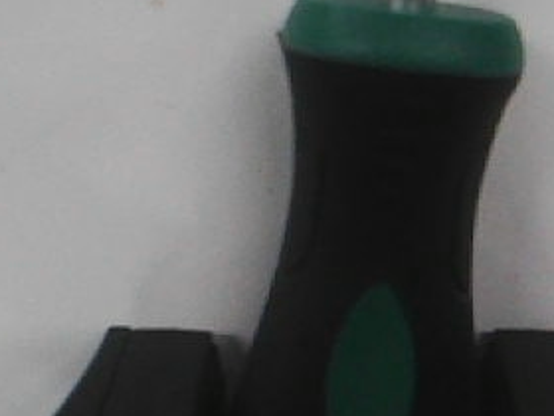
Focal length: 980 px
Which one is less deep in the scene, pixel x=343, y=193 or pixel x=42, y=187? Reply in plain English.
Pixel x=343, y=193 is the nearer one.

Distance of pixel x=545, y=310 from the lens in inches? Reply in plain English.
Roughly 5 in from the viewpoint.

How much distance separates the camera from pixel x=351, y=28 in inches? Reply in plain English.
4 in or so.

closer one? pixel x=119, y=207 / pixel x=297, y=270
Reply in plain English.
Pixel x=297, y=270 is closer to the camera.

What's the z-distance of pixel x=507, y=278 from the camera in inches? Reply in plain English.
Depth: 5 in.

